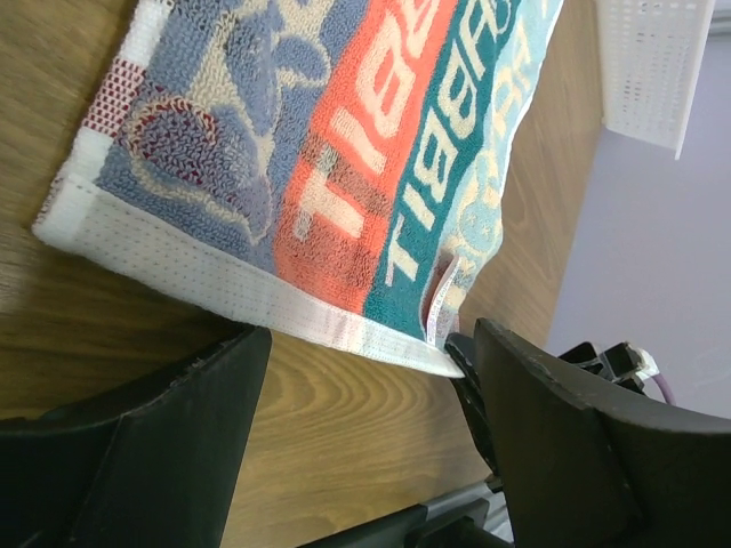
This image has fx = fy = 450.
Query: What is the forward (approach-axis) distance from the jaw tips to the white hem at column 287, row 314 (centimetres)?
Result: Looks like 0.8 centimetres.
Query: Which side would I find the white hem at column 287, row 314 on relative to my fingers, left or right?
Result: I'm going with left.
